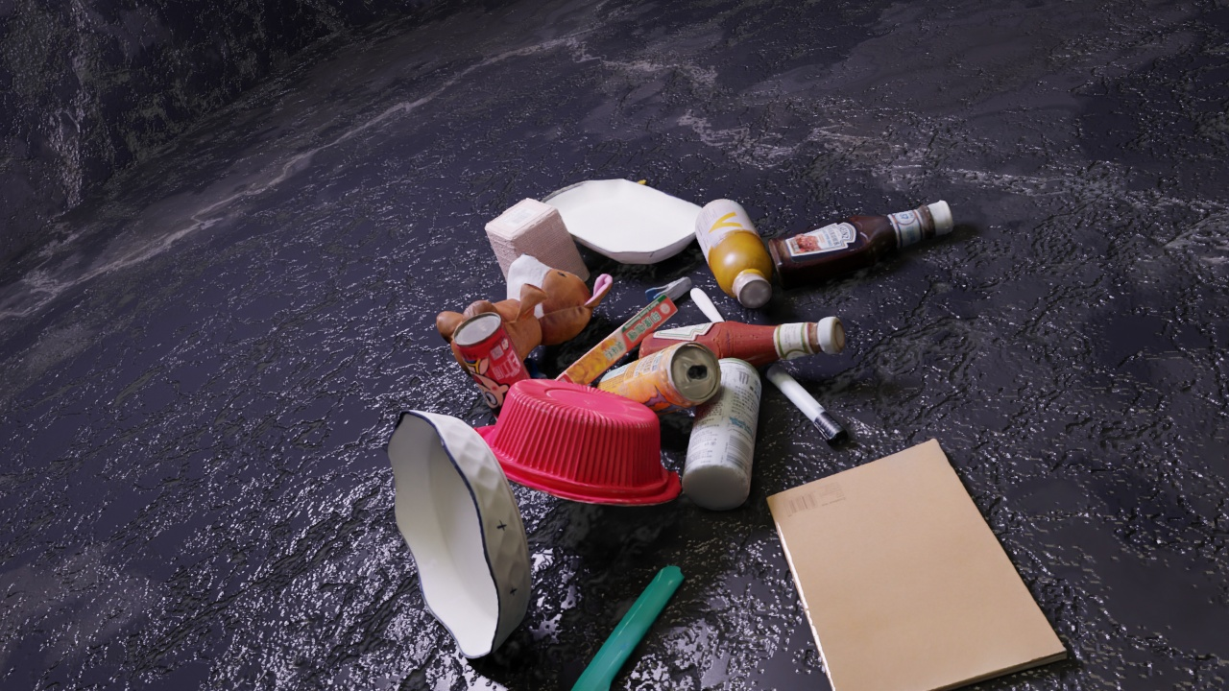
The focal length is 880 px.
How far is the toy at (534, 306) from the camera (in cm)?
102.6
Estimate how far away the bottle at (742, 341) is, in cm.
86.7
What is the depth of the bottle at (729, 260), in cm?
102.3
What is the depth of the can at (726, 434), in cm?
79.8
